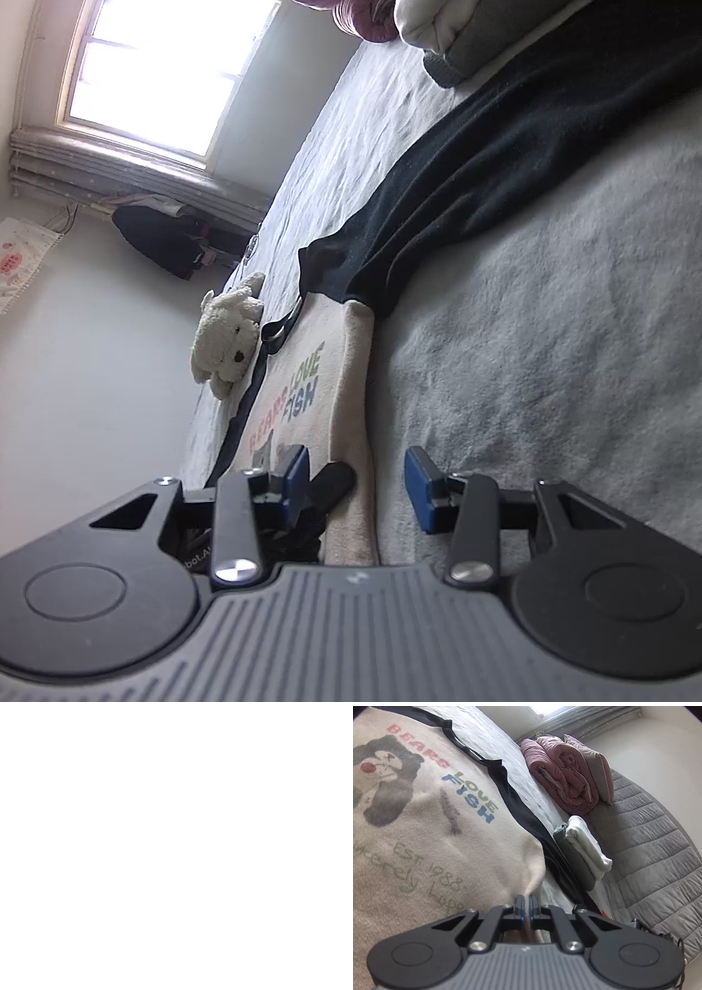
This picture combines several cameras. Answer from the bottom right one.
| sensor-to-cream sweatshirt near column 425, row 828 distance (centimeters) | 10.4 |
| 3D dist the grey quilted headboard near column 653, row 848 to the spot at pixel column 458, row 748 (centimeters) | 94.6 |
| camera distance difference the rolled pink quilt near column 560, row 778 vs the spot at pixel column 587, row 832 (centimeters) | 33.0 |
